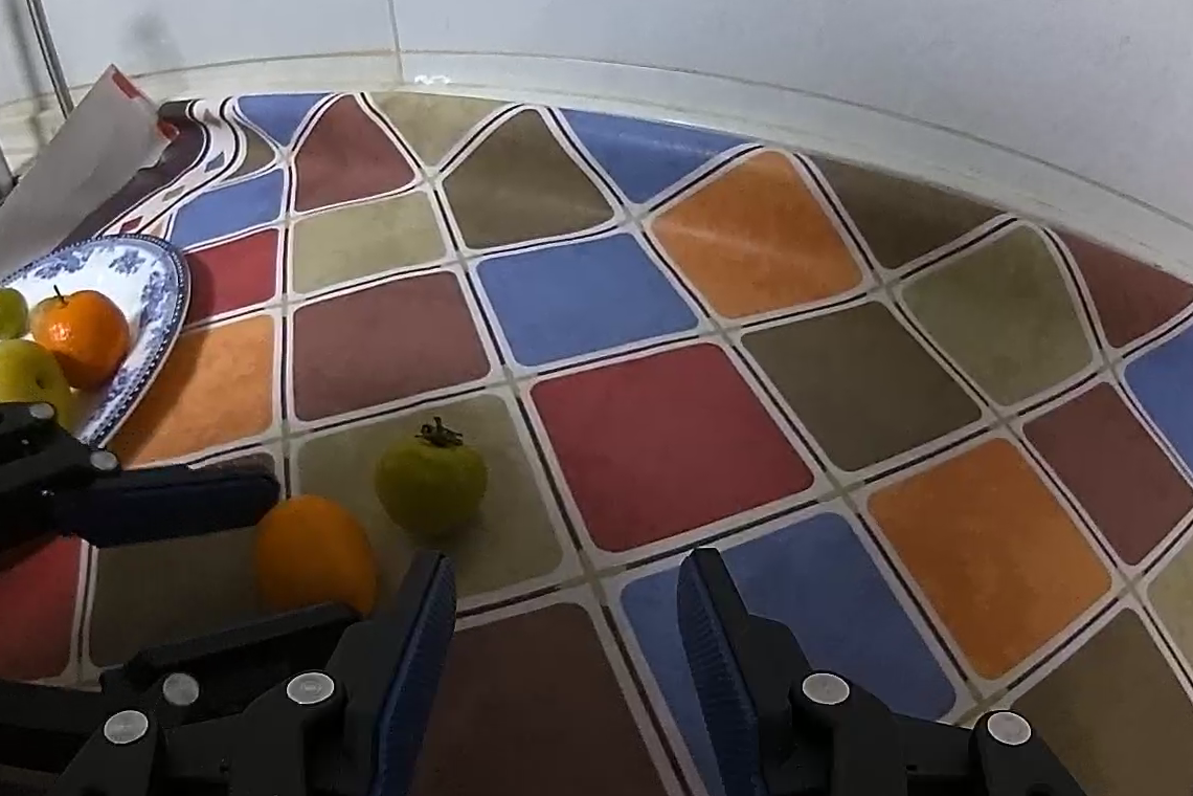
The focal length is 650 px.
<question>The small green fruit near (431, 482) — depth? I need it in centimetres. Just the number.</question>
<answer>15.7</answer>
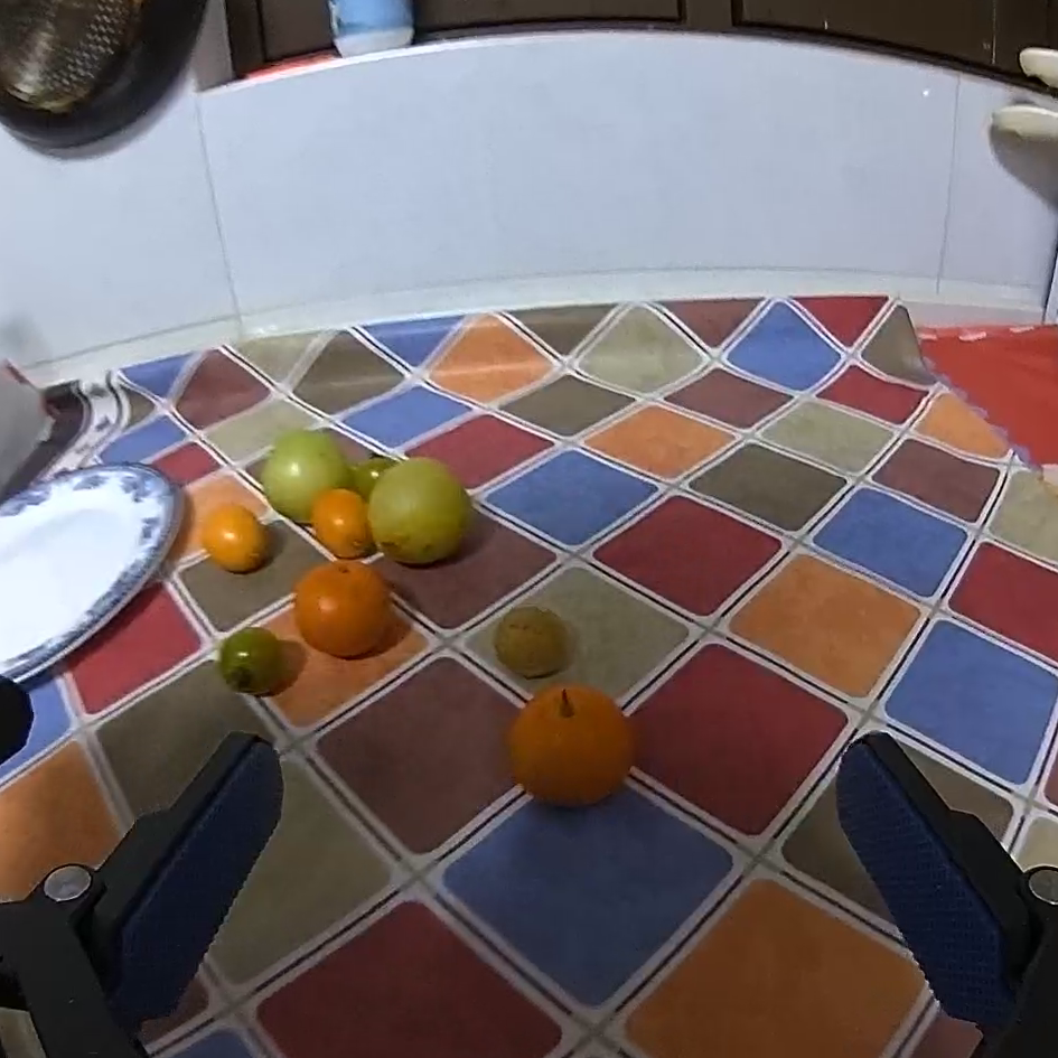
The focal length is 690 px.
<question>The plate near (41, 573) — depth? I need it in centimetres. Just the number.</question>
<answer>33.1</answer>
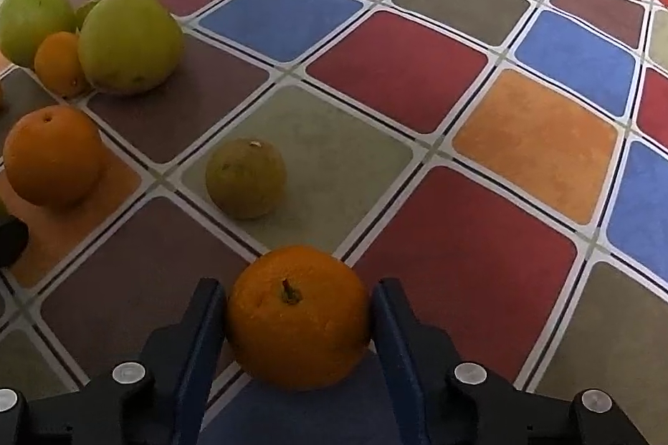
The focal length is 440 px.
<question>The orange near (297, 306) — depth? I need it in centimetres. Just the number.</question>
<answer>10.1</answer>
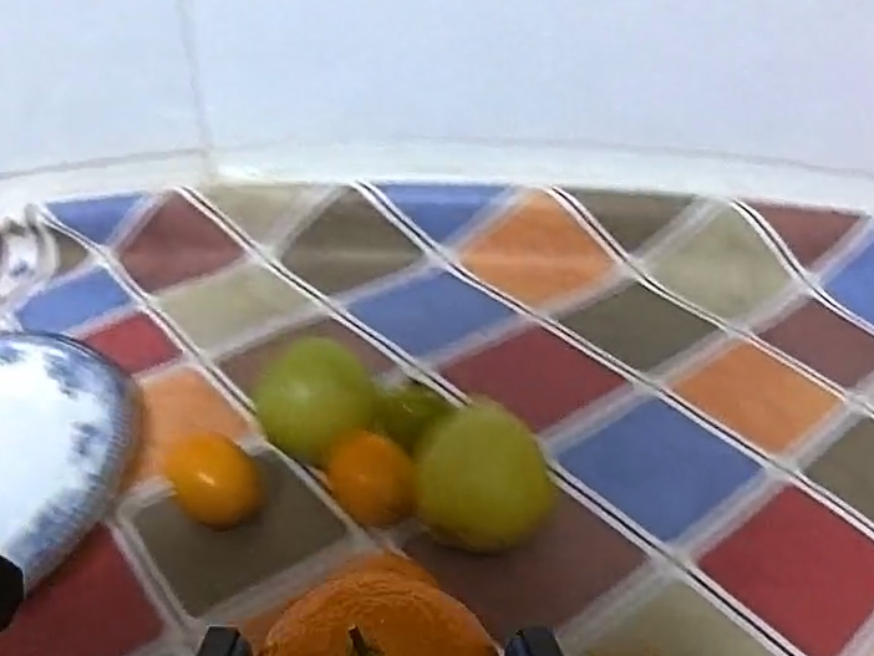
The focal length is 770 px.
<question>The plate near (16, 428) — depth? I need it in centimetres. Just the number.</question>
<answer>33.9</answer>
